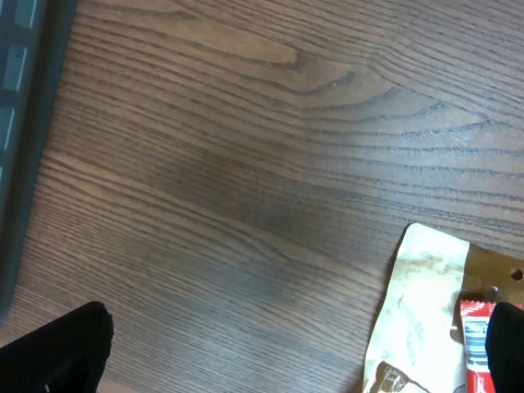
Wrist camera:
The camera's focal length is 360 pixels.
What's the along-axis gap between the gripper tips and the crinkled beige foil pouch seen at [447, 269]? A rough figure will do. 5 inches
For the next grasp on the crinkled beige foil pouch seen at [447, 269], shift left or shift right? right
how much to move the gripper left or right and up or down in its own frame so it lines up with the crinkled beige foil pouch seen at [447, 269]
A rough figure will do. 4 inches to the right / 3 inches down
